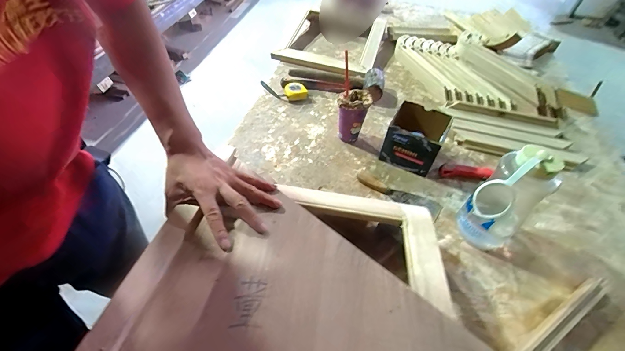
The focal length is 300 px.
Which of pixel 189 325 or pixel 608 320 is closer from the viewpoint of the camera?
pixel 189 325

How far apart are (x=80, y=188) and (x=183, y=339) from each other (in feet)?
0.954

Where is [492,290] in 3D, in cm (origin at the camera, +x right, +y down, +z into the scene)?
(34.0, 21.7, 56.4)

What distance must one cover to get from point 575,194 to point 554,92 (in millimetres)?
287

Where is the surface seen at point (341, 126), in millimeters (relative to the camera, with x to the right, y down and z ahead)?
(75, -128, 779)

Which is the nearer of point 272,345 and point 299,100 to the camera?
point 272,345

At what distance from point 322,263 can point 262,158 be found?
0.414m

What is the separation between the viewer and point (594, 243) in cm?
62.3

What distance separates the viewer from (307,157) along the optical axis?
0.774 m

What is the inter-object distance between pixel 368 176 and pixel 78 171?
0.563 meters

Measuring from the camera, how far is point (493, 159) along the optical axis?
776mm

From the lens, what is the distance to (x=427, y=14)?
3.958ft

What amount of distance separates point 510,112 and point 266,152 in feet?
2.241

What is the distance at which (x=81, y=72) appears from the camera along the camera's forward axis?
311 millimetres

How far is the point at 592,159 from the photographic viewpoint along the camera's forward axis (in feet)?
2.453

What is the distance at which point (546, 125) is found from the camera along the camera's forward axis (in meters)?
0.809

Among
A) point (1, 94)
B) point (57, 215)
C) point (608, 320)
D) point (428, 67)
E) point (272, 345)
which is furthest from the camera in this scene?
point (428, 67)

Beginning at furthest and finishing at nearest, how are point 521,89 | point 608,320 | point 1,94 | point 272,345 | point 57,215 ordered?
point 521,89 → point 608,320 → point 57,215 → point 272,345 → point 1,94

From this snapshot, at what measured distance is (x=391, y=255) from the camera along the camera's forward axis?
57.3 cm

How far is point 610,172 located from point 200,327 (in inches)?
38.46

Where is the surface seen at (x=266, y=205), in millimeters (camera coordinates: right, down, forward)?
(-74, 48, 483)

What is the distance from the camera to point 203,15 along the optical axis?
7.717 feet

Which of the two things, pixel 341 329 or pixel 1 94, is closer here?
pixel 1 94
